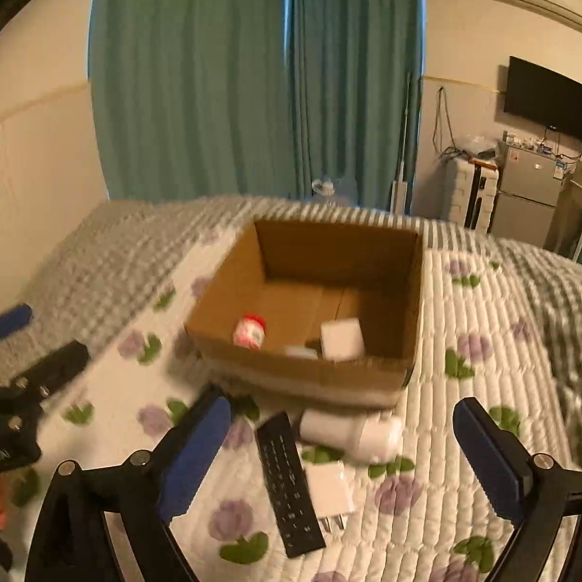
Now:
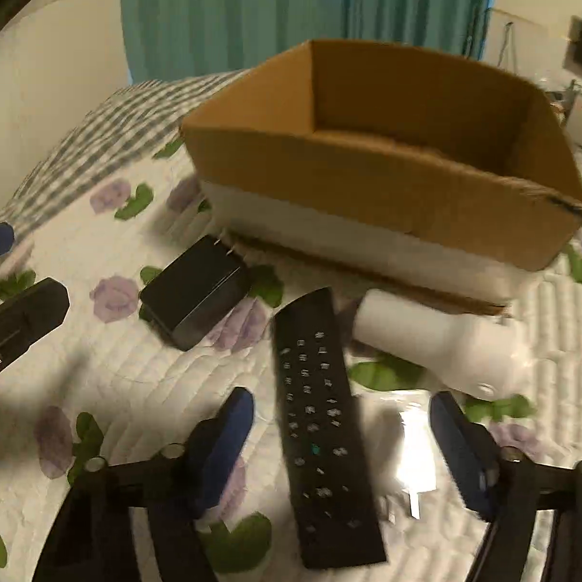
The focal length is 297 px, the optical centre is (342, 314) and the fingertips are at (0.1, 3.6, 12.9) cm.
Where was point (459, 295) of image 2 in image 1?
[360, 405]
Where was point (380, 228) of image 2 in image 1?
[303, 382]
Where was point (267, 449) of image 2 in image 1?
[261, 499]
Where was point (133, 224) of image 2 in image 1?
[153, 367]
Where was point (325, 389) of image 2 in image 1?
[287, 466]
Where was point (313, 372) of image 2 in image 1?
[280, 458]
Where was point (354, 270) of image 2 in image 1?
[298, 397]
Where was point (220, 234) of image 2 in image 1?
[215, 379]
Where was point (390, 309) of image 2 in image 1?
[318, 421]
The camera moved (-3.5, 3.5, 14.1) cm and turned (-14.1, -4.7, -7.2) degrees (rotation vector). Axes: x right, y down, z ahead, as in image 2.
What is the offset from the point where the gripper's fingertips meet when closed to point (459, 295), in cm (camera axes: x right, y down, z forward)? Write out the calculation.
Match in image 1: (360, 405)
Lens distortion: too large to triangulate
Depth: about 17.2 cm
Right of the camera: about 7.2 cm
Down from the camera: about -1.2 cm
Offset = (right, down, depth) - fingertips = (7.2, -1.2, 17.2) - (0.1, 3.6, 12.9) = (7.1, -4.8, 4.3) cm
Between the fingers? no
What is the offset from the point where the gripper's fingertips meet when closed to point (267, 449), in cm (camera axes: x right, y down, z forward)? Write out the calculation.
Match in image 1: (261, 499)
Lens distortion: too large to triangulate
Depth: about 13.9 cm
Right of the camera: about -3.9 cm
Down from the camera: about 7.0 cm
Offset = (right, down, depth) - fingertips = (-3.9, 7.0, 13.9) - (0.1, 3.6, 12.9) = (-4.0, 3.4, 1.0) cm
Between the fingers? no
